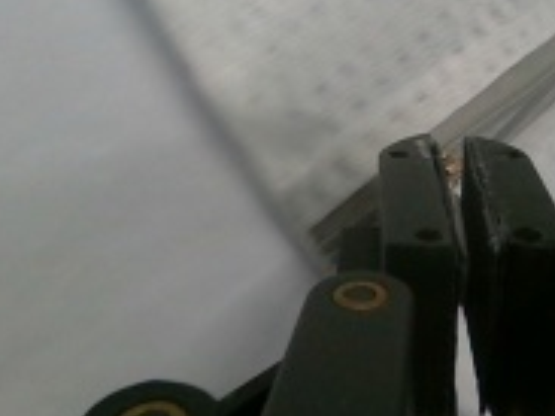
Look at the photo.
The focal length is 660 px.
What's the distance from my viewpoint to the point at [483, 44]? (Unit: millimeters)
157

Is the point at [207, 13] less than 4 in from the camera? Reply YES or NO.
NO

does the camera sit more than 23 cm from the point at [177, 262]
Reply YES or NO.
NO

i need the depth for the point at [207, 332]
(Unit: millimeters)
122

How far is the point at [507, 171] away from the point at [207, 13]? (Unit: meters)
0.068

